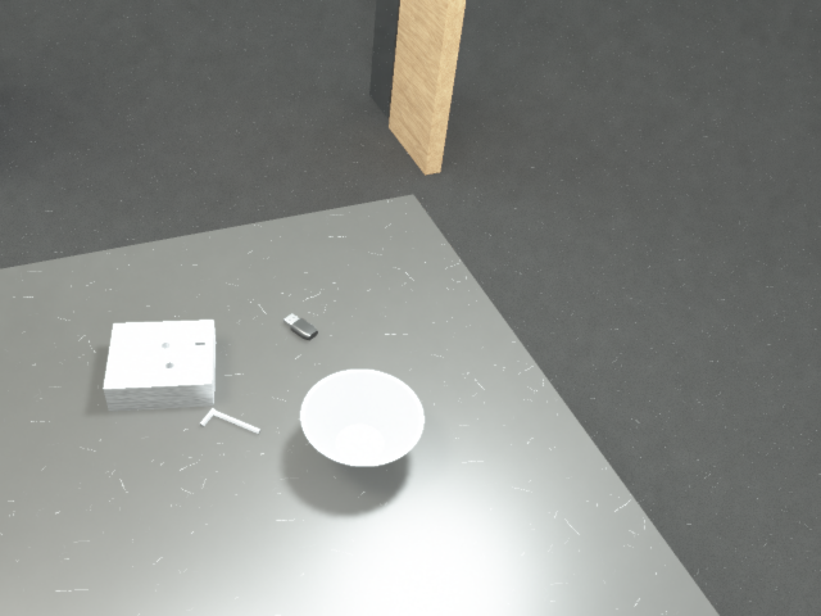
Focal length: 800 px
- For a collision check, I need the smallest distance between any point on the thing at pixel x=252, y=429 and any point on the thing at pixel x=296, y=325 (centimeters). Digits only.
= 11.6
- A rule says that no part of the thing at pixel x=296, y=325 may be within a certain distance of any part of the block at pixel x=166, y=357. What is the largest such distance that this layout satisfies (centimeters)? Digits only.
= 7.0
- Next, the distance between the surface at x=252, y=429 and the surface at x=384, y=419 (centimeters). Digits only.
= 11.7
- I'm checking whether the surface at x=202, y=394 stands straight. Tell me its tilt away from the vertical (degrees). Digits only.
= 0
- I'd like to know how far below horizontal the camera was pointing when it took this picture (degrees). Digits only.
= 43
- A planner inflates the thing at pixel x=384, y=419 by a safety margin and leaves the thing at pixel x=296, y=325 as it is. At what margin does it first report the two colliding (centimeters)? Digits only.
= 9.5
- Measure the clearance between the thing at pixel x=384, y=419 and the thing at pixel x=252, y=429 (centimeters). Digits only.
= 5.5
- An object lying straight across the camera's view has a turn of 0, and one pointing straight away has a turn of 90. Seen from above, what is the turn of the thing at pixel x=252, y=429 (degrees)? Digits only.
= 23
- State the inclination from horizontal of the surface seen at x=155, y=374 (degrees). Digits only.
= 0
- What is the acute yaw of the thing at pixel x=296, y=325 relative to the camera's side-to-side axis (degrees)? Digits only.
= 39
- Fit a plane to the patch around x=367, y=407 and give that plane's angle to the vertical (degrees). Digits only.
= 35
